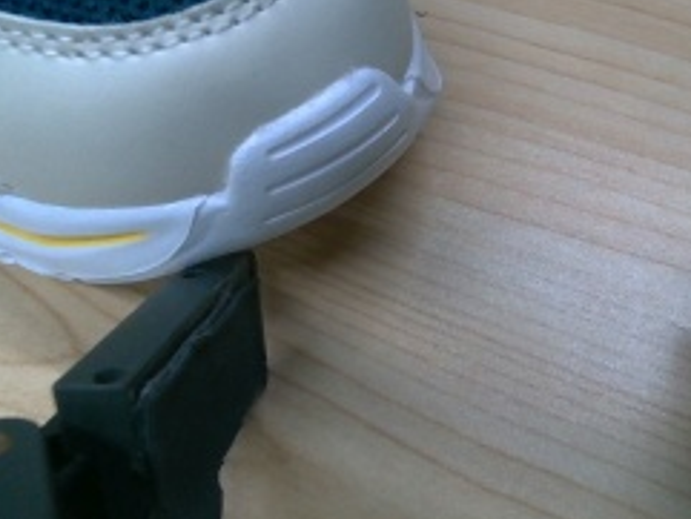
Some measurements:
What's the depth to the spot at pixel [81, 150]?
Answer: 8.3 cm
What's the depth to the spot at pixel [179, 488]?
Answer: 6.7 cm
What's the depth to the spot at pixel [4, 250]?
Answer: 10.3 cm
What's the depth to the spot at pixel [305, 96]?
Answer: 8.4 cm
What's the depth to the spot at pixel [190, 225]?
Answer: 8.1 cm
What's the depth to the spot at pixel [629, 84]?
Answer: 12.4 cm
